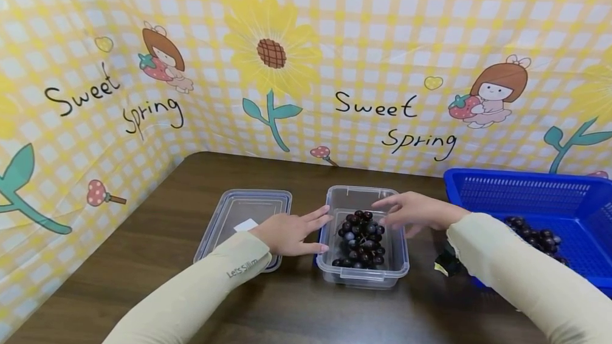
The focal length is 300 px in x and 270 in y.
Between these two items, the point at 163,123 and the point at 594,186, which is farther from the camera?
the point at 163,123

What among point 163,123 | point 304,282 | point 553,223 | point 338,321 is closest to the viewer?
point 338,321

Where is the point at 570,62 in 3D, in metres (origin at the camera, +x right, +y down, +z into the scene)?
(0.430, -0.199, 0.447)

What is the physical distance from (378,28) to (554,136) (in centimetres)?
43.5

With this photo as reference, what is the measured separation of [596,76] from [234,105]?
67.3 cm

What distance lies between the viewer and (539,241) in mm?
468

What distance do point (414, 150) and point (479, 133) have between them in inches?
5.38

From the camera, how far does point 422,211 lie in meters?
0.396

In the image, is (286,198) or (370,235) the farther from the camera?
(286,198)

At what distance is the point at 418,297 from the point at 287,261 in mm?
231

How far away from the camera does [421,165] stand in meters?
0.688

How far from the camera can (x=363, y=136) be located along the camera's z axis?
63.7cm

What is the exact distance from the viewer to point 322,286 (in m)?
0.487

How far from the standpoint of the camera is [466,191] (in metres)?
0.579

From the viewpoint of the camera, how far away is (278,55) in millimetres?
545

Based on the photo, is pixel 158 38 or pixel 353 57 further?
pixel 158 38

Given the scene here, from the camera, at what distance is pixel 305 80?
0.565 metres

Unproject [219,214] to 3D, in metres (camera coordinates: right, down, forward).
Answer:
(-0.171, 0.095, 0.613)

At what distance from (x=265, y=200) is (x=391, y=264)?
11.68 inches

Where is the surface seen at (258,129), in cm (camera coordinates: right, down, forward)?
(-10.6, -10.8, 69.7)

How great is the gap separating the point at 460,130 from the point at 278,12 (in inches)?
16.52

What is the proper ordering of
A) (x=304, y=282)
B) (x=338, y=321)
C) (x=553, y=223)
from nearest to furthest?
(x=338, y=321) < (x=304, y=282) < (x=553, y=223)

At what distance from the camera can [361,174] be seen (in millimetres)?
743
